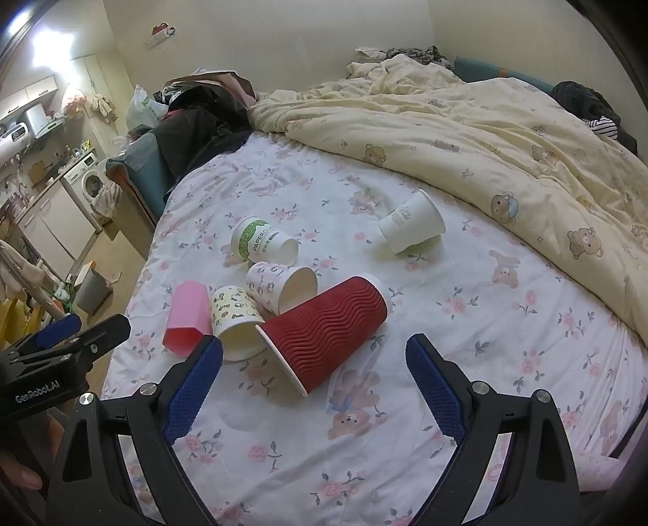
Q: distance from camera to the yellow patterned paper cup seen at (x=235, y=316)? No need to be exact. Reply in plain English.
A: Looks like 10 inches.
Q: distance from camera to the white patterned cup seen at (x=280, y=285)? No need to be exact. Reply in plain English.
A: Looks like 11 inches.
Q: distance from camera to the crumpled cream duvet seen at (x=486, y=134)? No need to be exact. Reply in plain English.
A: Looks like 16 inches.
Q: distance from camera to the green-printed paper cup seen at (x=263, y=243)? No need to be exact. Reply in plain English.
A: Looks like 13 inches.
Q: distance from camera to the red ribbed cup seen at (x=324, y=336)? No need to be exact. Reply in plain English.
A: Looks like 9 inches.
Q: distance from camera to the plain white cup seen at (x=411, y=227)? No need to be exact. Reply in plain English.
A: Looks like 12 inches.
